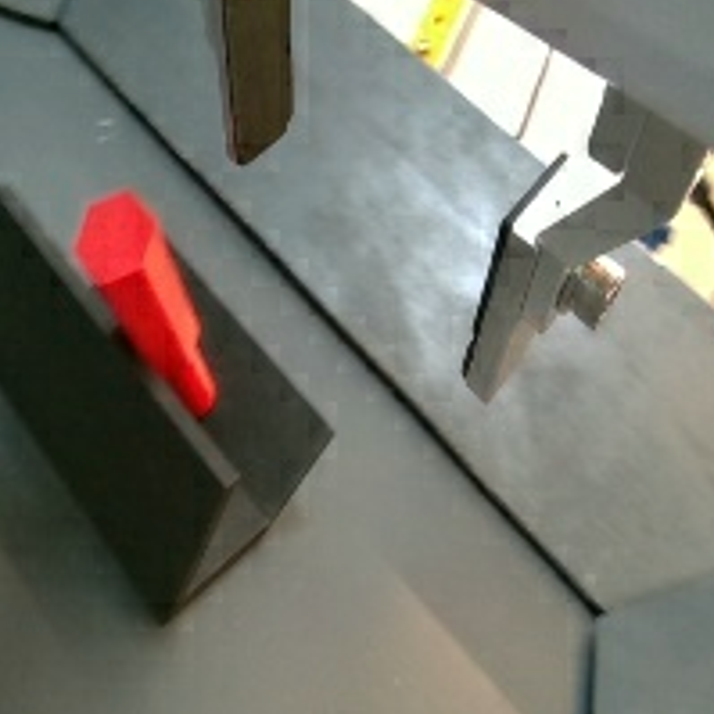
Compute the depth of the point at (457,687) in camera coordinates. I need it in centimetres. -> 24.0
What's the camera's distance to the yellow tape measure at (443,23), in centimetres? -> 52.8
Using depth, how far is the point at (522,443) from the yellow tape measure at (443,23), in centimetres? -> 31.7
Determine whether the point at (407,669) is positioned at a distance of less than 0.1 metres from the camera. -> Nope.
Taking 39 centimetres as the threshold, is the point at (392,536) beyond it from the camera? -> Nope.
